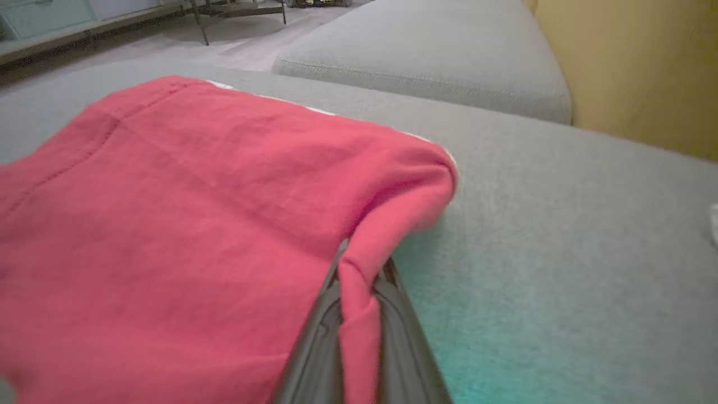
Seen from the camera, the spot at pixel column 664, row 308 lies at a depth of 4.8 in.
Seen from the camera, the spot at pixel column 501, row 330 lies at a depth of 4.5 in.
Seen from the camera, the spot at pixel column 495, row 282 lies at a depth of 5.1 in.
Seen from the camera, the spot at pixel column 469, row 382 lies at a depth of 4.0 in.
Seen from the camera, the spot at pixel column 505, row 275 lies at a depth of 5.2 in.
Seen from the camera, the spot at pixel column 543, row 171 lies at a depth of 7.6 in.
